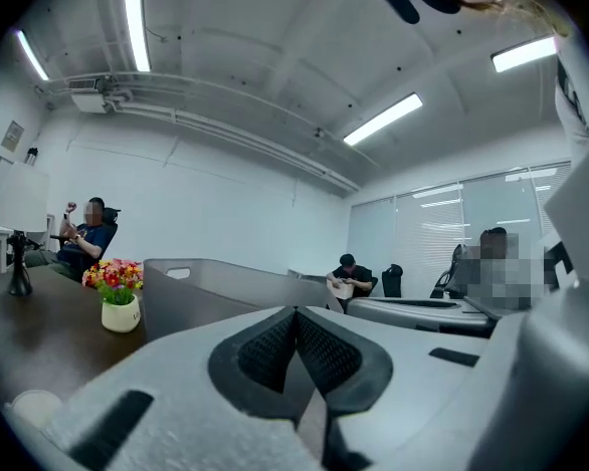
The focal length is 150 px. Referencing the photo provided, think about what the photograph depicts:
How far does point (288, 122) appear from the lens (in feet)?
7.973

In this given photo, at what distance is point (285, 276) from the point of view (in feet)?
1.352

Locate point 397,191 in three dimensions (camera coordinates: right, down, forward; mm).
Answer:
(1900, -811, 2423)

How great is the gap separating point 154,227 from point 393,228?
3969 millimetres

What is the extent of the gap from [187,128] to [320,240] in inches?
137.14

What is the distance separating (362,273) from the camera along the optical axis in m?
2.094

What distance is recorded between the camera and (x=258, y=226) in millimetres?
2678

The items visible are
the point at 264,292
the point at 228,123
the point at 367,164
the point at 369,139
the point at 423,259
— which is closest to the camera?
the point at 264,292

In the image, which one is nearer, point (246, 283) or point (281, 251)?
point (246, 283)

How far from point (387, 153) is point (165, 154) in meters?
4.245

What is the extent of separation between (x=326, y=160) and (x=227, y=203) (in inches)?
90.31

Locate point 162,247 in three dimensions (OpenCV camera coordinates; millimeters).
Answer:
(-2069, 196, 1922)

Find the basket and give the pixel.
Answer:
[203,289]

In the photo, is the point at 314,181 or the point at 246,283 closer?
the point at 246,283

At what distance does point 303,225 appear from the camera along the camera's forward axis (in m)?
3.077

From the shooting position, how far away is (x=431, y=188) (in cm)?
184.9

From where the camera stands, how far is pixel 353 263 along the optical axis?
2.165 metres

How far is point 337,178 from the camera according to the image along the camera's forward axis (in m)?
2.940
